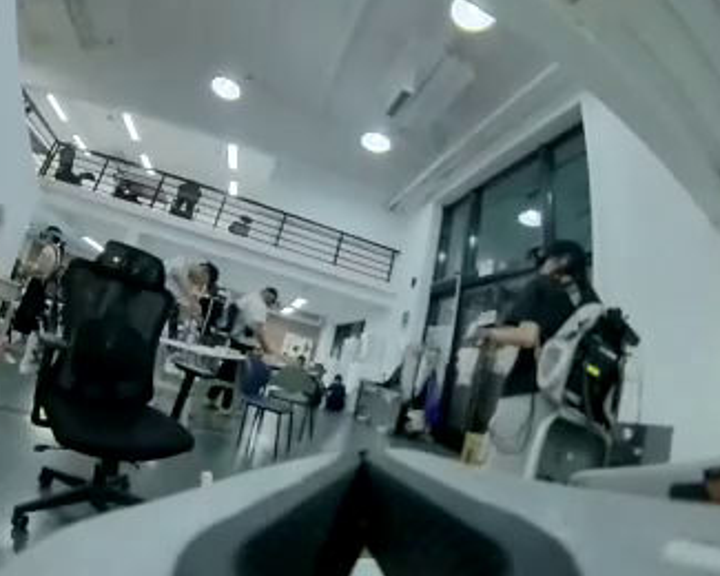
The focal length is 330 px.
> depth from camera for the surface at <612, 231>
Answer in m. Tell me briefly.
Estimated at 2.77 m.
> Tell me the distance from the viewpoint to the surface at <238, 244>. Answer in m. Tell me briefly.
It's about 5.91 m away.
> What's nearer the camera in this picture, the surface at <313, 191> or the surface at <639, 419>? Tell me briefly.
The surface at <639, 419> is nearer.
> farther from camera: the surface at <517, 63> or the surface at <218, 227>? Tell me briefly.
It's the surface at <218, 227>.
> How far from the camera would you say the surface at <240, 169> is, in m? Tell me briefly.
7.09 m.
